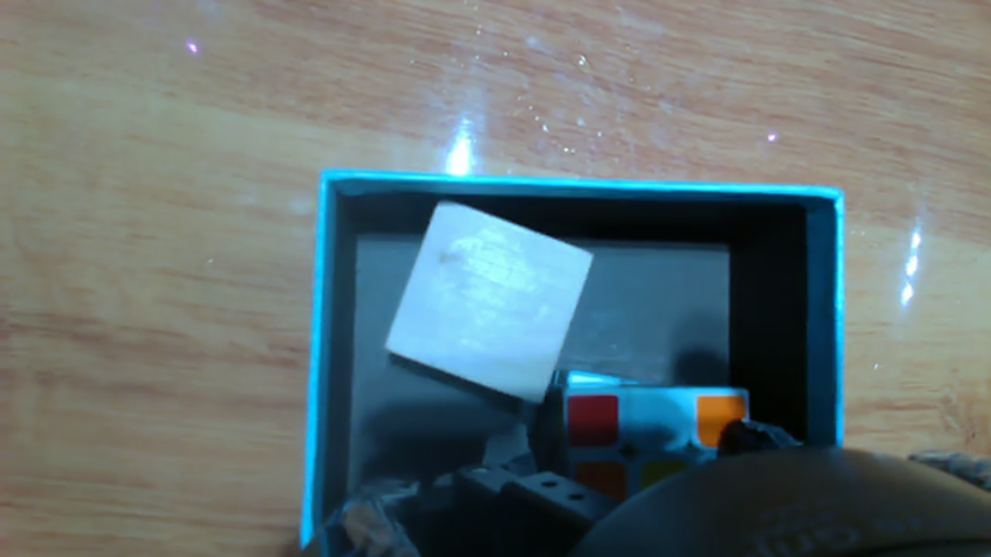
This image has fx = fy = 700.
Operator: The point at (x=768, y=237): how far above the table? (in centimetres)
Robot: roughly 3.6 centimeters
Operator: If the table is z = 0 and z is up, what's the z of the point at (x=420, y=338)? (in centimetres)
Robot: roughly 6.1 centimeters
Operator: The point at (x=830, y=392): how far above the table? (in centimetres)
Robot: roughly 7.3 centimeters
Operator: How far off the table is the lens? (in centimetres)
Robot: roughly 26.2 centimeters
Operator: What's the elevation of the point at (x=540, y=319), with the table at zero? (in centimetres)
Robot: roughly 6.1 centimeters
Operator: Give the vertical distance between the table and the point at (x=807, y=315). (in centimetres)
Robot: roughly 6.0 centimeters
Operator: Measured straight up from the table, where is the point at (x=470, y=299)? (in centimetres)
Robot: roughly 6.0 centimeters
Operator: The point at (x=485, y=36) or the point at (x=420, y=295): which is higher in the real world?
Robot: the point at (x=420, y=295)
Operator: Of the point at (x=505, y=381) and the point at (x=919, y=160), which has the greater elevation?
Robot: the point at (x=505, y=381)
